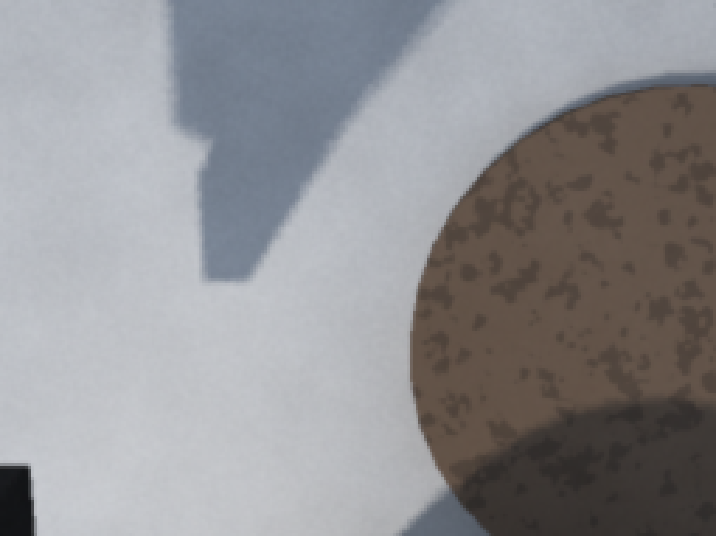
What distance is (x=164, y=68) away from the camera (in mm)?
192

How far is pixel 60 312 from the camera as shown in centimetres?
20.2

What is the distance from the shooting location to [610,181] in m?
0.186

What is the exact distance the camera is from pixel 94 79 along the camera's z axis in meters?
0.193

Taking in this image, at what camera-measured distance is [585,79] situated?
0.187 metres

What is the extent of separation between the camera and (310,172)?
0.635 ft

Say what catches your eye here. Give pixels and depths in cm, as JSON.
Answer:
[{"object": "coaster", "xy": [678, 340], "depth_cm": 19.1}]
